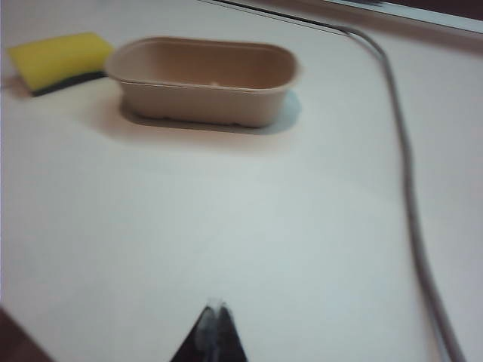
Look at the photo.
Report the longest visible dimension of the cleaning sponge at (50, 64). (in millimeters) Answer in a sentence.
The real-world length of the cleaning sponge at (50, 64) comes to approximately 102 mm.
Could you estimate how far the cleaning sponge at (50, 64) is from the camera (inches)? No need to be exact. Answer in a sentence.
From the viewpoint of this photo, the cleaning sponge at (50, 64) is 15 in away.
